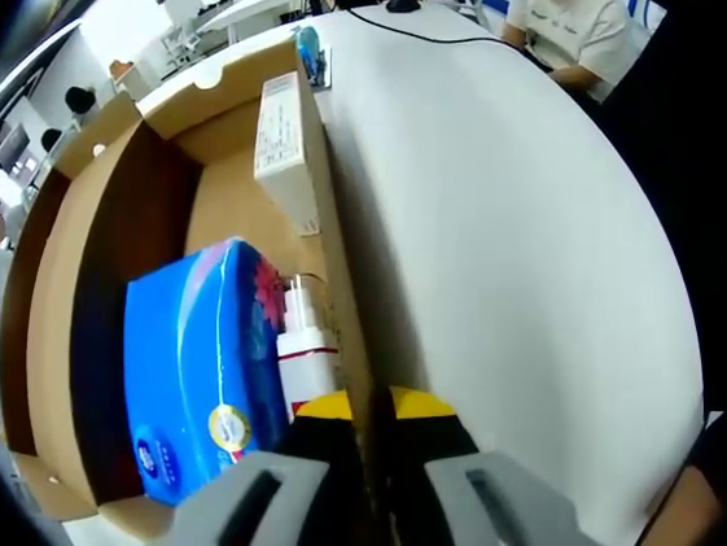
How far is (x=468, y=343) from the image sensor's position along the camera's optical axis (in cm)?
14.4

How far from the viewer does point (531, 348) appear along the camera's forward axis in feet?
0.447

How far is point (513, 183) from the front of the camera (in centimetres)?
17.9

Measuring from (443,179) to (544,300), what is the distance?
0.363ft

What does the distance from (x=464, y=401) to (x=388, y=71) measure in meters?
0.333

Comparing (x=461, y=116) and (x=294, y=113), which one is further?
(x=461, y=116)

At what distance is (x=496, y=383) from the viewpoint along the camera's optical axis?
13.2cm

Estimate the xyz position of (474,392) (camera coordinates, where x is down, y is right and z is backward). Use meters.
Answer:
(0.066, 0.062, -0.133)

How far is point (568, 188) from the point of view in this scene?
17.2cm

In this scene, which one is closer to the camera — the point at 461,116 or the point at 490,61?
the point at 461,116

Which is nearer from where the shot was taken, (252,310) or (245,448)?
(245,448)

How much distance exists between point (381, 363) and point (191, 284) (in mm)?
108

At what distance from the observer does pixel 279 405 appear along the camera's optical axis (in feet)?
0.369

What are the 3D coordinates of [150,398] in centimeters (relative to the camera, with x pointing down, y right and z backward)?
(6.2, -10.4, -9.3)

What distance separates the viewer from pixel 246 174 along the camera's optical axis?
0.218 metres

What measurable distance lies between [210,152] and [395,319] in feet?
0.761

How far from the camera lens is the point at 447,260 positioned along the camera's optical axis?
164 millimetres

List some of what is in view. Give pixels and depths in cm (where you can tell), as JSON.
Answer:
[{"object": "long white carton", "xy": [285, 149], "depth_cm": 12.6}, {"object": "person", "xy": [572, 20]}, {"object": "black cable", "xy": [436, 40]}, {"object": "white bottle", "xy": [306, 345], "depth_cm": 12.4}, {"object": "blue soft tissue pack", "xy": [202, 370], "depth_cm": 9.7}]
